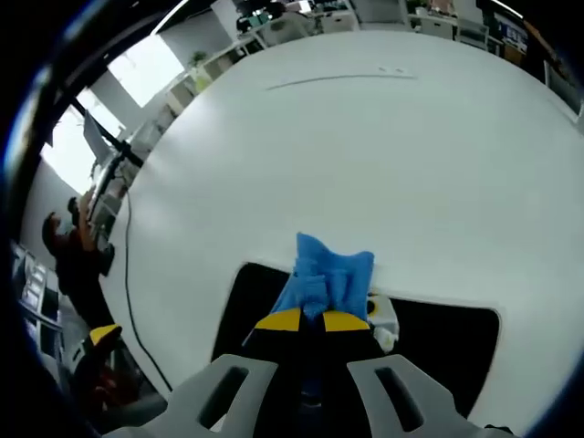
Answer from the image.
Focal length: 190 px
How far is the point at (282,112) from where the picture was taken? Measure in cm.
26.1 centimeters from the camera.
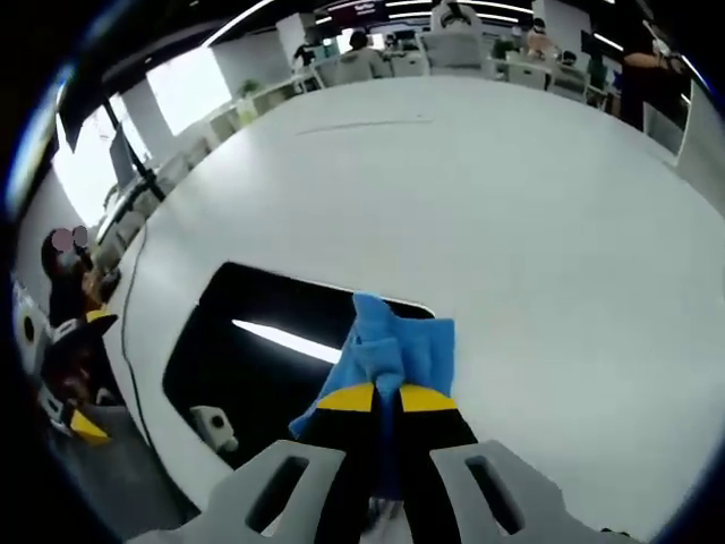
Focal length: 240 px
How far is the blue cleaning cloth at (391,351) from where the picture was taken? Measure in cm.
11.4 centimeters from the camera.
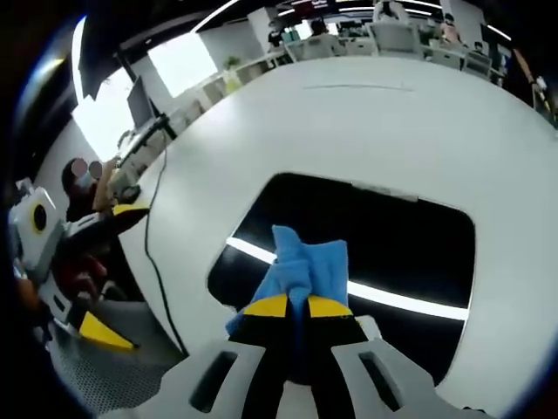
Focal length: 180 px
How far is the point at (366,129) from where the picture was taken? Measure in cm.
23.1 centimeters from the camera.
